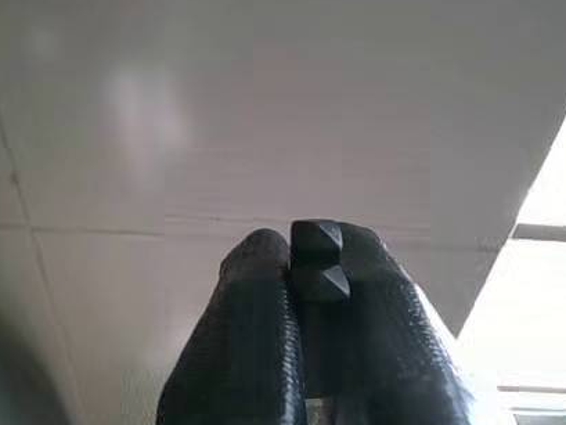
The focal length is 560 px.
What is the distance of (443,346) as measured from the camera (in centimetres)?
6.3

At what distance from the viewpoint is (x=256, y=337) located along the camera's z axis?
0.064 m

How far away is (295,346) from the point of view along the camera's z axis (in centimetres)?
6.6

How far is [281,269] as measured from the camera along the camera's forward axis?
0.077 m

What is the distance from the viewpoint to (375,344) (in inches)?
2.52

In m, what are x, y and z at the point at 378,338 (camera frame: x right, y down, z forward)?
(0.011, 0.014, 0.064)

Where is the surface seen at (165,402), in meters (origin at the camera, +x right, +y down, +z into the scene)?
(-0.013, 0.021, 0.063)

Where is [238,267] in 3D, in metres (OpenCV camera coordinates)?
(-0.006, 0.008, 0.078)

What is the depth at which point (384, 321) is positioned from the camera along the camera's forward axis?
0.215 ft

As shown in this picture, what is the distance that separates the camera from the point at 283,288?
2.87 inches

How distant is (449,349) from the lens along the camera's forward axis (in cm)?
6.4

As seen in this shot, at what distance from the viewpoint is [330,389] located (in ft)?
0.238
